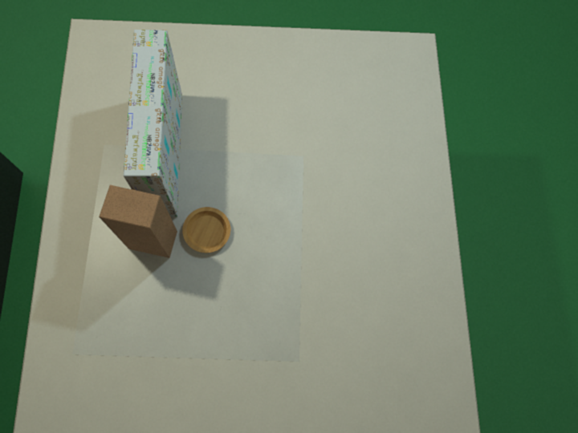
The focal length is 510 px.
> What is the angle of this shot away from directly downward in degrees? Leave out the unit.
18
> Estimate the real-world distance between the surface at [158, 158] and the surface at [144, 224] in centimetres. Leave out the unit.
6.9
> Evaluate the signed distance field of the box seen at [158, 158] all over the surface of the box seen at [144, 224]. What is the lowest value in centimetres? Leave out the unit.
1.0
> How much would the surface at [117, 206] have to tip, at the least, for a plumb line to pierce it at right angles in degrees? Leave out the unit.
0
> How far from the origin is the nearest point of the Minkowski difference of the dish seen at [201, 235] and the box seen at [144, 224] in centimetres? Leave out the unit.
0.7
